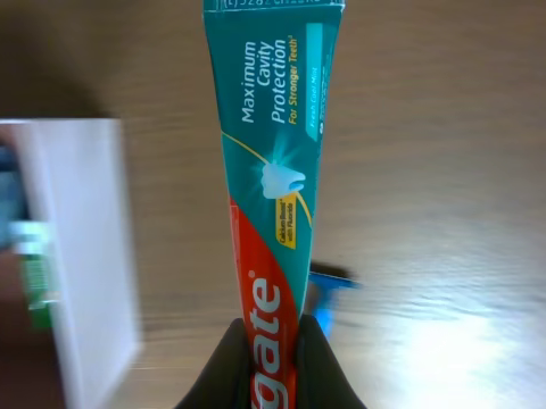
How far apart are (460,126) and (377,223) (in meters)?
0.09

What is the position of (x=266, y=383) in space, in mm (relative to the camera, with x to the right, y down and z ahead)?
(-1, 38, 79)

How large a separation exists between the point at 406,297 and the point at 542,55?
0.19 m

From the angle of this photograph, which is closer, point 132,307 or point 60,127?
point 60,127

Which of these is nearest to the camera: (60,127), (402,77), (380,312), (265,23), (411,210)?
(265,23)

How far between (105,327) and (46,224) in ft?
0.31

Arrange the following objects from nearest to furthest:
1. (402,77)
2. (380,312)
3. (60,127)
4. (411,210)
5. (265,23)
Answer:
(265,23) < (60,127) < (402,77) < (411,210) < (380,312)

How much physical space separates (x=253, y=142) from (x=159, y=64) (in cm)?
21.8

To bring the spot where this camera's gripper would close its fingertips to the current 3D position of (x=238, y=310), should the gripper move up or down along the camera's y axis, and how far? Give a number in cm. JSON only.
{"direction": "down", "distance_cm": 5.2}

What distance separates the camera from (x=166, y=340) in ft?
1.01

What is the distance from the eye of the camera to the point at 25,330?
0.31 m

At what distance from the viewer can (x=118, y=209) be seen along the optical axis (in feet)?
0.90

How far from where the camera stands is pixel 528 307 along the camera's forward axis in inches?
11.17

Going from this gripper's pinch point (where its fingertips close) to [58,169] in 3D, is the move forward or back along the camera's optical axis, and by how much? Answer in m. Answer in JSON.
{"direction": "forward", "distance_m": 0.104}

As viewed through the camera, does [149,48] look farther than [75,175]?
Yes

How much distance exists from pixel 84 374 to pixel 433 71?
298mm

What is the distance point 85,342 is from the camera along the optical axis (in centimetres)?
22.5

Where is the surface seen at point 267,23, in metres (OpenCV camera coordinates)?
(-0.001, -0.034, 0.068)

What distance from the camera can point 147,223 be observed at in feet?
0.93

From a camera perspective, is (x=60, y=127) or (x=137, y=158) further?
(x=137, y=158)

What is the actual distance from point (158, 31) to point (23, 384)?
274mm

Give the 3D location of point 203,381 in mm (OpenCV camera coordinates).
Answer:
(-13, 32, 66)

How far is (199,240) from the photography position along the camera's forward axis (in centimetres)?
28.5

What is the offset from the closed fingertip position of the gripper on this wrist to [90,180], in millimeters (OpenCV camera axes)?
(-114, -50, 136)

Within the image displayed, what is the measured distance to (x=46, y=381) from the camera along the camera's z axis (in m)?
0.27

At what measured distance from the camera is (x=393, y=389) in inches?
12.09

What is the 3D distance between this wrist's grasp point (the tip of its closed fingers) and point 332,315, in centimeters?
21.2
